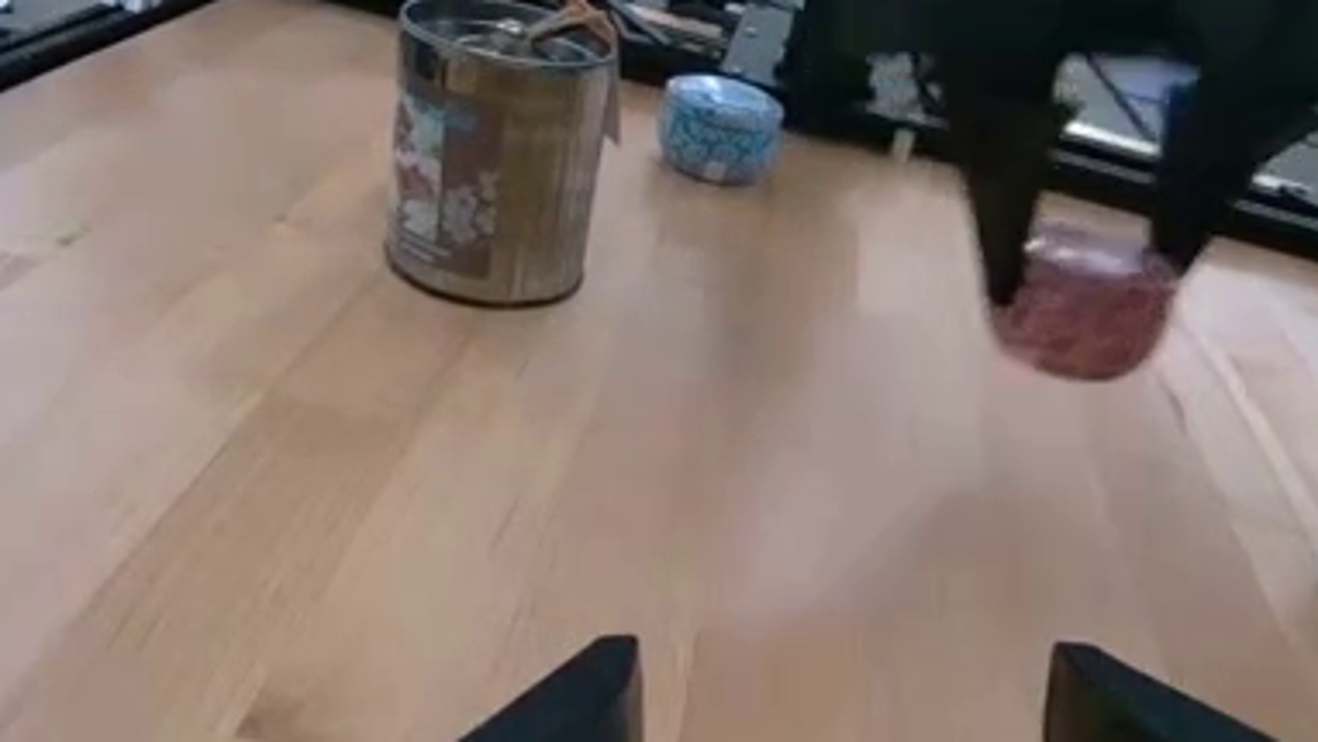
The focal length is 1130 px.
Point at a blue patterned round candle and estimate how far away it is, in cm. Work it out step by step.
Location: (722, 115)
Edge pixels: (660, 129), (778, 129)
Span in pixels = 778 − 660 = 118 px
Physical span ≈ 5.9 cm
Depth = focal length × physical span / span in pixels = 1130 × 5.9 / 118 = 56.5 cm
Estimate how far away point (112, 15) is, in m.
0.57
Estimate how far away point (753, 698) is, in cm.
28.8
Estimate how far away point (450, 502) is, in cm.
32.2
